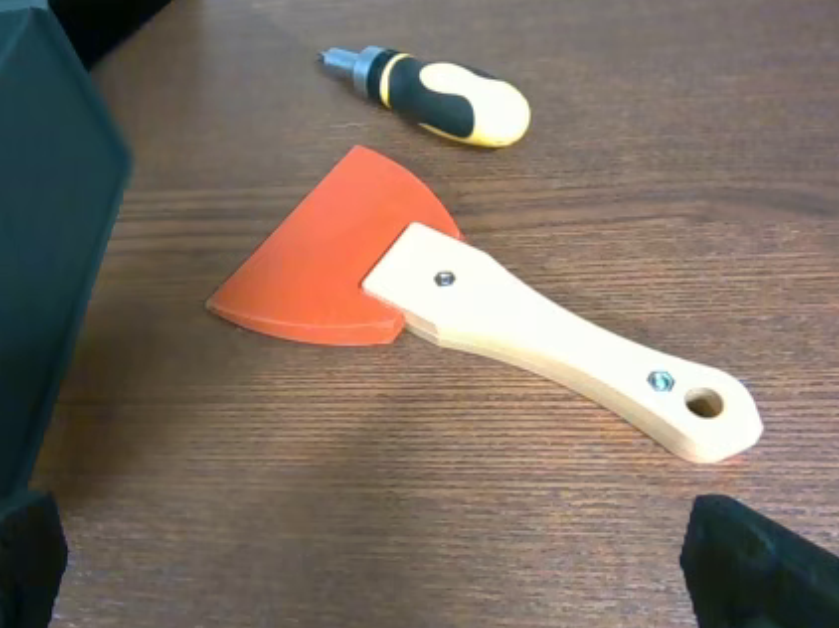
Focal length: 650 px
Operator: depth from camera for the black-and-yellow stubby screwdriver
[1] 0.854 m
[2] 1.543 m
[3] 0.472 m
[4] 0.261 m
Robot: 4
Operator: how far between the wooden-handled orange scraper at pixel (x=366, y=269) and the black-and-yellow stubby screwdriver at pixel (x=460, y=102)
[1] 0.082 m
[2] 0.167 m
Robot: 1
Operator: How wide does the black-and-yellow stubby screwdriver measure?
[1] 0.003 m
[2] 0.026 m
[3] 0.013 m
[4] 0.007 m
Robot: 2
